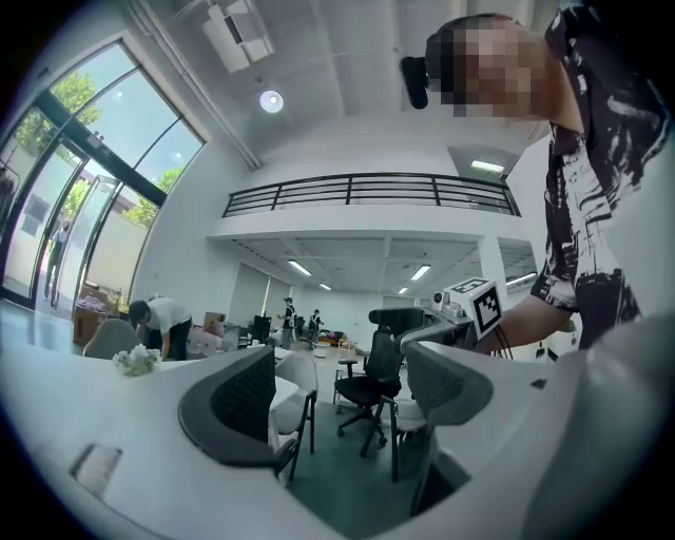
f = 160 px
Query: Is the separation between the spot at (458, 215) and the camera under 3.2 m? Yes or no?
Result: yes
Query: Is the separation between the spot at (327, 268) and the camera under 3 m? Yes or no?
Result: no
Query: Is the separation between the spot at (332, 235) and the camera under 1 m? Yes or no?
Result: no
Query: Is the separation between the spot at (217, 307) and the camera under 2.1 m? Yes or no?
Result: no
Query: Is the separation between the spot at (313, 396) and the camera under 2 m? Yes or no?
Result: yes
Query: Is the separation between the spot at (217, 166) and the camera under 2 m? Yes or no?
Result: no
